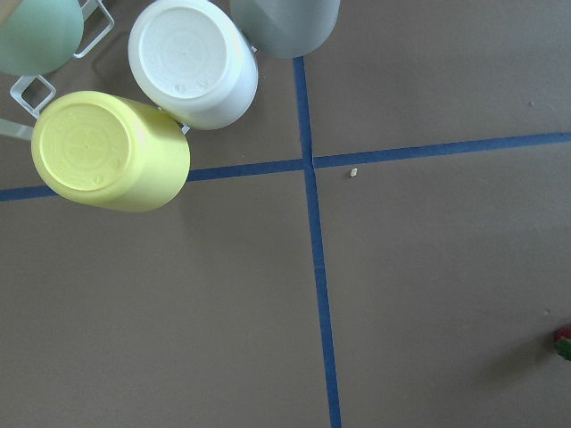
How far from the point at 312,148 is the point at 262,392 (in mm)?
223

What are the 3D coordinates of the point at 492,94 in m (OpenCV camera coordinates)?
(0.183, -0.109, 0.369)

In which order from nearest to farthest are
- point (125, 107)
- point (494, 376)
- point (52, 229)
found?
point (125, 107) < point (52, 229) < point (494, 376)

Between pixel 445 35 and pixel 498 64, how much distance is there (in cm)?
5.4

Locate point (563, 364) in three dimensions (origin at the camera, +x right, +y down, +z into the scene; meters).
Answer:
(0.258, 0.138, 0.383)

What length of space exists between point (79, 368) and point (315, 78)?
1.077 ft

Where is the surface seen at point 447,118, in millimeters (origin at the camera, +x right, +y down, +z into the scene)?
(143, -87, 368)

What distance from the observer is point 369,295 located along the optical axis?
37.3 centimetres

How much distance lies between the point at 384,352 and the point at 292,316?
9.1 centimetres

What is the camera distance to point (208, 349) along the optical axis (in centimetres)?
36.9

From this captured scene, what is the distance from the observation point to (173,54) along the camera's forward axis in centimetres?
20.5

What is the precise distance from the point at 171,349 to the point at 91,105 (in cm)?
24.0

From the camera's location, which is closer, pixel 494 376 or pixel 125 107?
pixel 125 107

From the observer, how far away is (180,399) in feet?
1.215

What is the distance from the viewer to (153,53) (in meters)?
0.203

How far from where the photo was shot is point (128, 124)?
0.205 m

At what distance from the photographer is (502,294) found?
1.240 feet

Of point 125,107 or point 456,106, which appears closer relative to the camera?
point 125,107

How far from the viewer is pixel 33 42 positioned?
254mm

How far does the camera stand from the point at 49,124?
0.659ft

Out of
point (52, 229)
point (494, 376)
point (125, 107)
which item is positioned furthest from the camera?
point (494, 376)

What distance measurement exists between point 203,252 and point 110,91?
15.9cm
